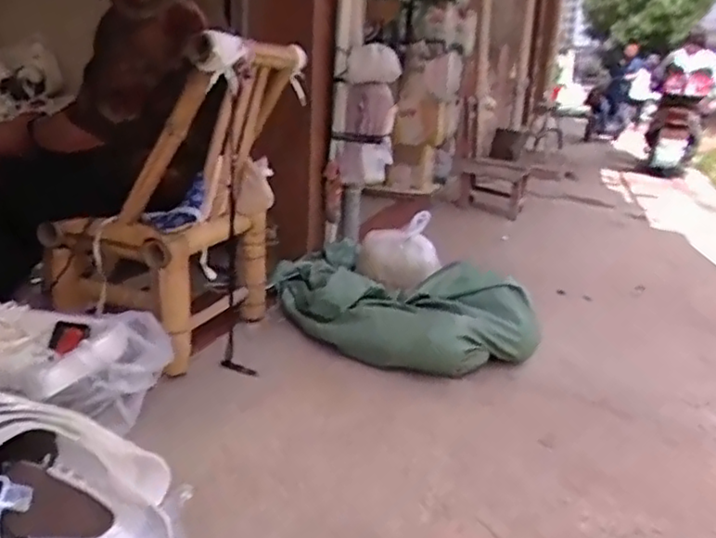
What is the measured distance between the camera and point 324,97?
1.907 meters

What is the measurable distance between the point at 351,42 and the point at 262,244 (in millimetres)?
652

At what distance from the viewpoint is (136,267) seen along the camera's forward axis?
1375 millimetres

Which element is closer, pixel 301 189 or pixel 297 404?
pixel 297 404

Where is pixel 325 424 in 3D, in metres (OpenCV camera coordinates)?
(-0.069, 0.327, 1.384)

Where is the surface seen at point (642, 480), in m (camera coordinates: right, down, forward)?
(0.575, 0.427, 1.329)

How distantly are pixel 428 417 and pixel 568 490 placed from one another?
32.6cm

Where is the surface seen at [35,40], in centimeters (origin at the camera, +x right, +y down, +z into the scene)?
(-101.7, -72.2, 207.4)

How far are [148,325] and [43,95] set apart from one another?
3.797ft

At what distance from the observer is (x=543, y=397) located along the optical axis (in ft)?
5.356

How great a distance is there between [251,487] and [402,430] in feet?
1.212

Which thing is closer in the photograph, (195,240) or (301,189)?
(195,240)

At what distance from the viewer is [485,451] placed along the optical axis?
138.2cm

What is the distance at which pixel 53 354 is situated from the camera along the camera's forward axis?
1237mm

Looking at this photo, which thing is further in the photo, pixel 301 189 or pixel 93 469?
pixel 301 189

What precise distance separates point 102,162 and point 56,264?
9.53 inches

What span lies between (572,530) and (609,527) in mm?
91

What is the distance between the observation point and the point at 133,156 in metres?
1.405

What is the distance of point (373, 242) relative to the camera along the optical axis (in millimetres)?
1878

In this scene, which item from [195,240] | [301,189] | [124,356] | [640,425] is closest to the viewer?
[124,356]

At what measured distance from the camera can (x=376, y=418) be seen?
4.641 ft

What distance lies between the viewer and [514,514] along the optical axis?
1173 mm

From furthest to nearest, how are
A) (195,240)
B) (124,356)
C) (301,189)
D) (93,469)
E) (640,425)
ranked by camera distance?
(301,189)
(640,425)
(195,240)
(124,356)
(93,469)
